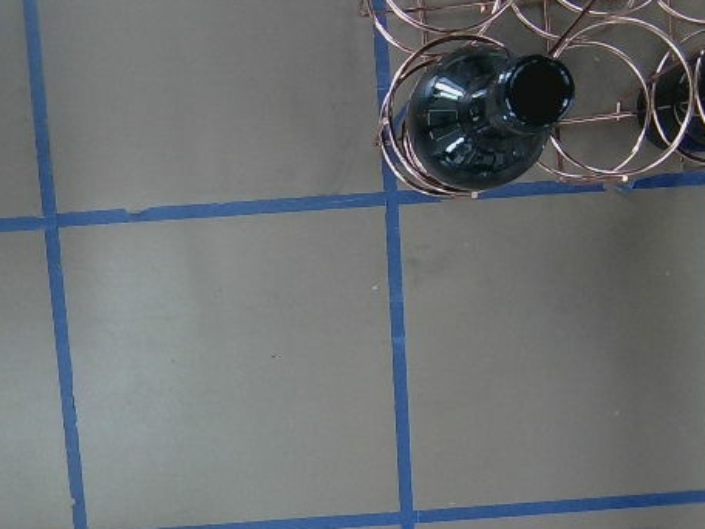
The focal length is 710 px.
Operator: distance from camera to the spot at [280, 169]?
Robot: approx. 20 inches
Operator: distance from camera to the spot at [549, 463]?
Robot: approx. 21 inches
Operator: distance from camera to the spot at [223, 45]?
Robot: approx. 20 inches
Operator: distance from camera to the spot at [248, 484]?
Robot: approx. 21 inches
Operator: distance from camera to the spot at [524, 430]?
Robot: approx. 21 inches
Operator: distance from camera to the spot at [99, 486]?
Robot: approx. 21 inches
